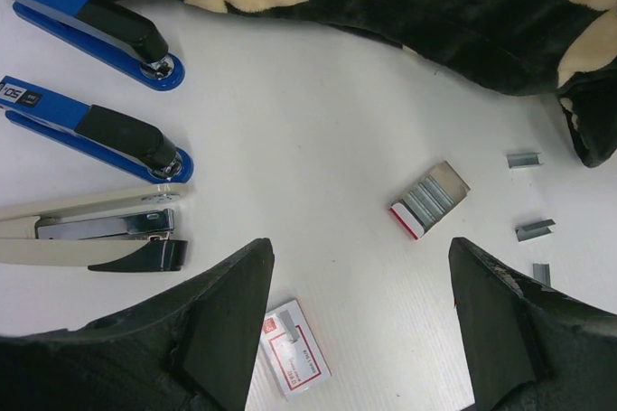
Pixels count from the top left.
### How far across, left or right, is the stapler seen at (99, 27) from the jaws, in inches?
8.1 to the left

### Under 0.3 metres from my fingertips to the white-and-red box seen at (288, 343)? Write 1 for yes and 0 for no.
1

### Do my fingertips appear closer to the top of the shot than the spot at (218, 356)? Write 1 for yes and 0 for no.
1

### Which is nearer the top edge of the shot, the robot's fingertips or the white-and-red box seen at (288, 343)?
the robot's fingertips

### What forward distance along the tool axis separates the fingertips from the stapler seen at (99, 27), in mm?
214

